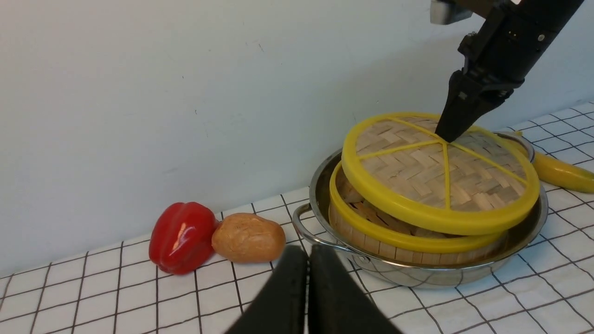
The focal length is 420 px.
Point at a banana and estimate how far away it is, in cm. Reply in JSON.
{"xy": [562, 174], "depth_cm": 59.8}
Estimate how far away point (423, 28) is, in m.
0.599
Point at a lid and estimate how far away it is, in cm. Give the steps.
Position in the image: (471, 201)
Endpoints: (343, 147), (535, 201)
Apparent size = sqrt((535 - 343)**2 + (201 - 147)**2) = 199 px
Actual size ~ 21.0 cm
Distance from the camera = focal length * actual size / apparent size = 420 * 21.0 / 199 = 44.3 cm
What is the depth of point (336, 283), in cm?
9.2
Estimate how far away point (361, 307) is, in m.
0.082
